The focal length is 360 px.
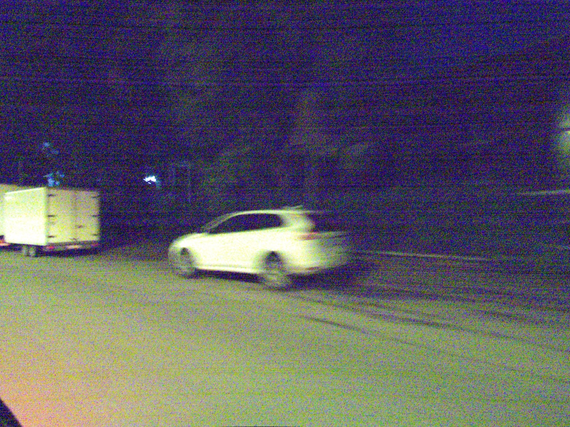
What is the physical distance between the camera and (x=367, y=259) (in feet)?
34.2

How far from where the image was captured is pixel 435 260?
9.95 metres

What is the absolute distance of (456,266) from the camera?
29.7 ft

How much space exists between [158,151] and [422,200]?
15.0 meters

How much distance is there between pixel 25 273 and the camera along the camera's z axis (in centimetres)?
987

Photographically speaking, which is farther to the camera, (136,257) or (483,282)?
(136,257)

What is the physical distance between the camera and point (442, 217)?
9.70 metres

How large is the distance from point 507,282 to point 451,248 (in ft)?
8.23

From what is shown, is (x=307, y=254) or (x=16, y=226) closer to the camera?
(x=307, y=254)

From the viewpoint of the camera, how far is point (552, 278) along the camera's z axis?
7.44m

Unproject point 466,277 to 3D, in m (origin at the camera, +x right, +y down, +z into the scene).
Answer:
(3.84, 1.32, 7.82)

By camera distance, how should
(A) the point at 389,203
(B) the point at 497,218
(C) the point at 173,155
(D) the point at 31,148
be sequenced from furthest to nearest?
(D) the point at 31,148, (C) the point at 173,155, (A) the point at 389,203, (B) the point at 497,218

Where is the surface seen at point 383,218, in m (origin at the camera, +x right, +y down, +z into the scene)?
(2.82, 0.14, 10.40)

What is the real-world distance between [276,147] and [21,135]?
72.9 ft

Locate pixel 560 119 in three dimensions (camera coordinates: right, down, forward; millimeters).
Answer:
(9905, -3287, 13453)

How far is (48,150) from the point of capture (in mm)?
25821

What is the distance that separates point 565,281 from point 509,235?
5.34 ft

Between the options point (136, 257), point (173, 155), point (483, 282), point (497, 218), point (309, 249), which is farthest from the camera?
point (173, 155)

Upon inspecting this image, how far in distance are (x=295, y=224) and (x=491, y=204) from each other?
5.20 meters

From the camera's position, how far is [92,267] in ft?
36.3

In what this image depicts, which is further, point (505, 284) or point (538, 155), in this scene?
point (538, 155)

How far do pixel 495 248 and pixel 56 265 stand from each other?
1312cm

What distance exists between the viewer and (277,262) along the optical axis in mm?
7206
